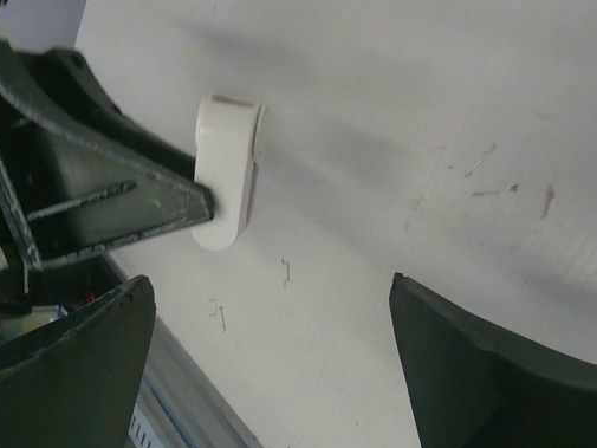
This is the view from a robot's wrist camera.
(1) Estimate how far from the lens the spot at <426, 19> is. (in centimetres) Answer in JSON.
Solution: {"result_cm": 26.9}
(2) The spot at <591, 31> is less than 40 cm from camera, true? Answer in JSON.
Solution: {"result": true}
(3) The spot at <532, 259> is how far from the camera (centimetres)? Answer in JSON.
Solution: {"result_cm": 22.3}
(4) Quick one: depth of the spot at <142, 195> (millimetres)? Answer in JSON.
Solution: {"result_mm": 192}
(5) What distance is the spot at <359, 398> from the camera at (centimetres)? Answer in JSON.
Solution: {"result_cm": 27.7}
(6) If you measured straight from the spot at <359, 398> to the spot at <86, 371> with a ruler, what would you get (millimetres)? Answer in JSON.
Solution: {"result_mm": 214}
